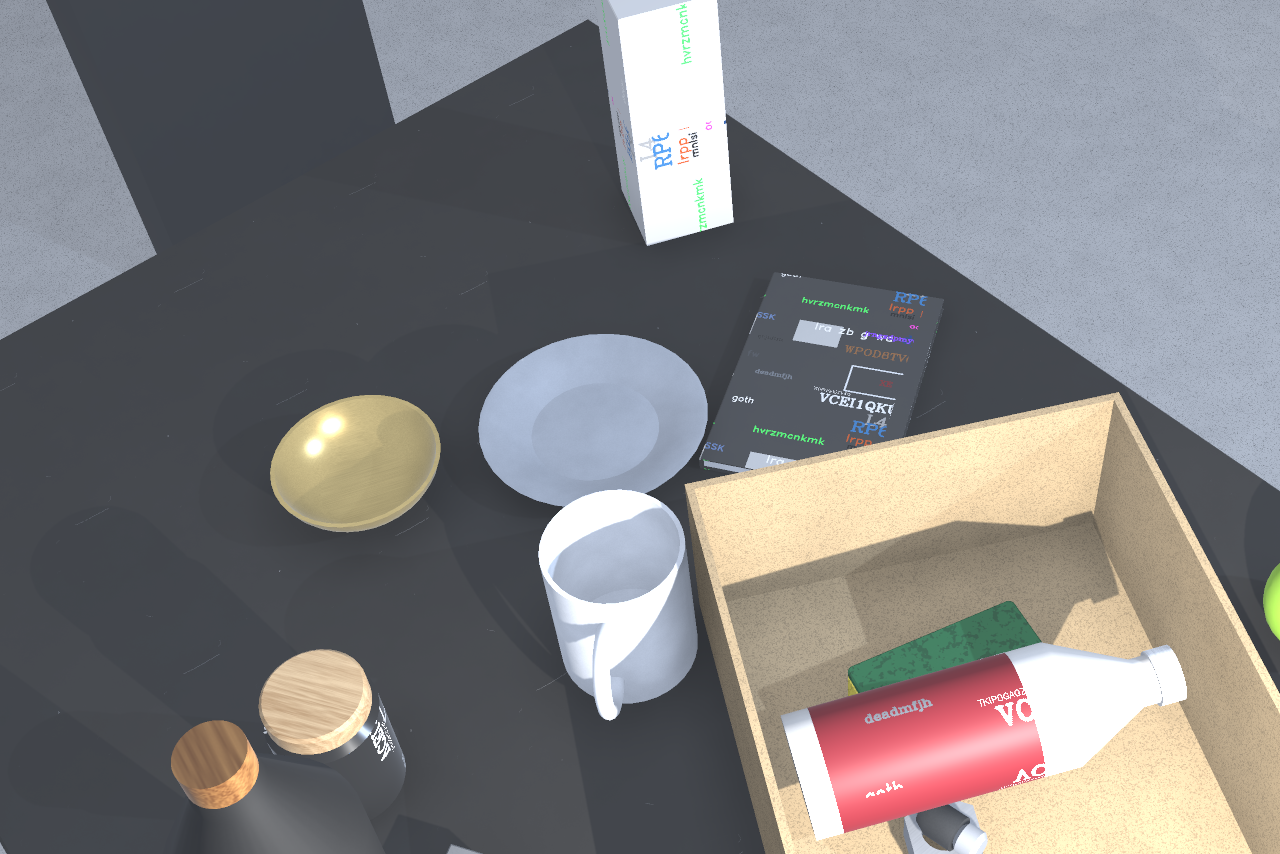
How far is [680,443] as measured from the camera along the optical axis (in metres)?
1.103

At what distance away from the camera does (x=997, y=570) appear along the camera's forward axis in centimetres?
102.3

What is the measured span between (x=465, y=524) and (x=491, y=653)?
0.106 m

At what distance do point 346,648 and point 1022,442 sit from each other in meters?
0.438

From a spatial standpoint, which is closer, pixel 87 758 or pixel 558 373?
pixel 87 758

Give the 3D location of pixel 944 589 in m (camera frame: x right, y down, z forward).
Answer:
(0.189, 0.101, 1.017)

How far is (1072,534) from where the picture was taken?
3.396 feet

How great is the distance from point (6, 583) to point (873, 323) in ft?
2.040

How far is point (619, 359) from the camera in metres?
1.163

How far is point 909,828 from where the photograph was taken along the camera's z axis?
89.3 centimetres

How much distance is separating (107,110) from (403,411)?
4.882ft

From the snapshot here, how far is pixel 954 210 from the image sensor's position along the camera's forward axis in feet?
8.637

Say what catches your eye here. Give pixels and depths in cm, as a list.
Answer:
- bowl (356, 463): 113.3 cm
- jar (334, 723): 88.6 cm

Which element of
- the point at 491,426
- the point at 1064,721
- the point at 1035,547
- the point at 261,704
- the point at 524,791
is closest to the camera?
the point at 1064,721

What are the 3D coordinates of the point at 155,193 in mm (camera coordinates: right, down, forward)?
(-735, -354, 2480)

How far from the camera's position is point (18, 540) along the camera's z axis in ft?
3.684

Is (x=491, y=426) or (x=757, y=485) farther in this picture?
(x=491, y=426)

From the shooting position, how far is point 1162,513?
912 mm
